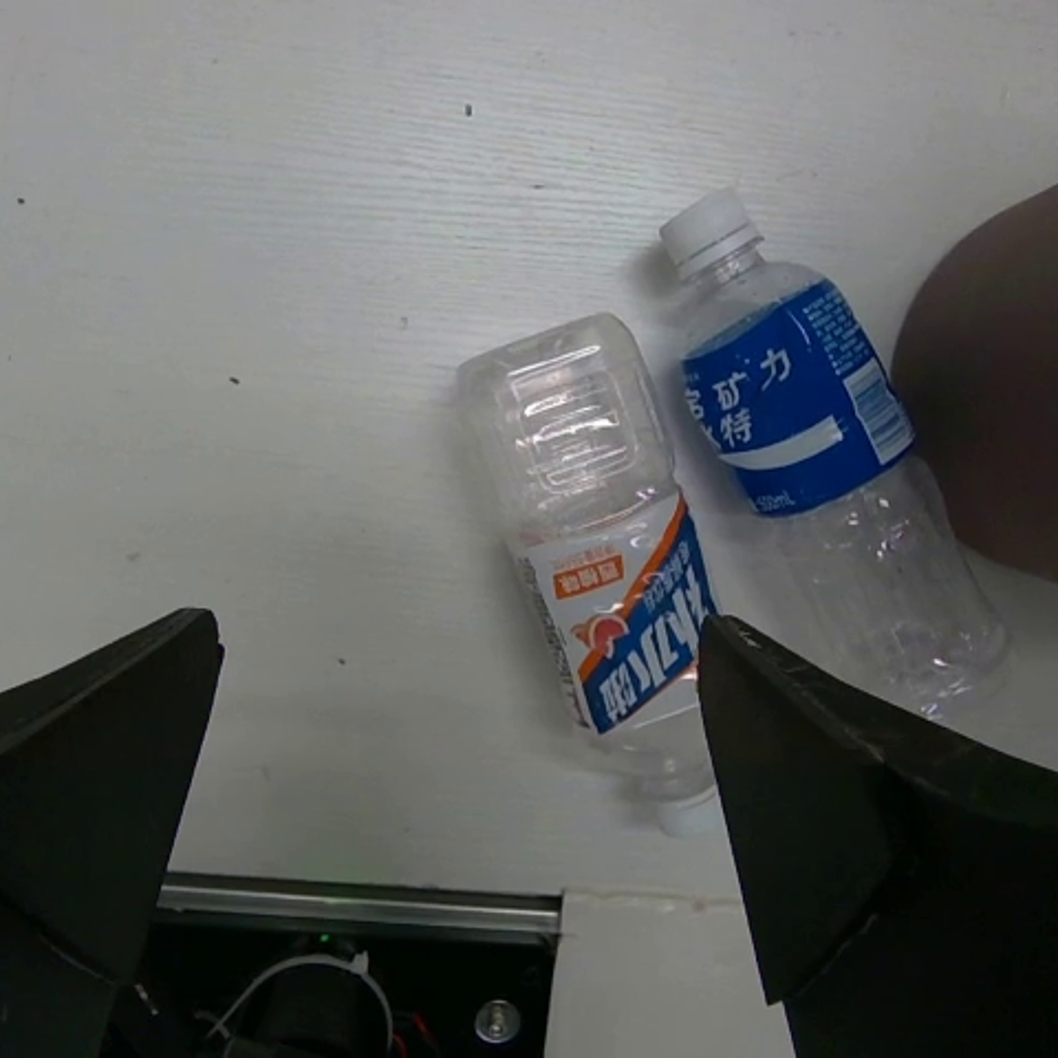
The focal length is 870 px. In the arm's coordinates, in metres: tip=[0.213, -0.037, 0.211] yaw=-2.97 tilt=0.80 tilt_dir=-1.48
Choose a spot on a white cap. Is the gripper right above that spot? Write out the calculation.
White cap: pixel (708, 230)
Where the gripper would land: (431, 532)
Offset right in the image ~ 0.096 m
Offset up in the image ~ 0.109 m
Image right, in the arm's axes = (cos(yaw), sin(yaw)) = (cos(-2.97), sin(-2.97)) = (-0.985, -0.171)
Image up, in the arm's axes = (-sin(yaw), cos(yaw)) = (0.171, -0.985)
Move = offset right * image right + offset up * image up = 0.096 * (-0.985, -0.171) + 0.109 * (0.171, -0.985) = (-0.076, -0.124) m
Goal = tip + move = (0.213, -0.037) + (-0.076, -0.124) = (0.137, -0.161) m
Length of the move = sqrt((-0.076)**2 + (-0.124)**2) = 0.145 m
Lined up (within 0.02 m)? 0.145 >= 0.02, so no
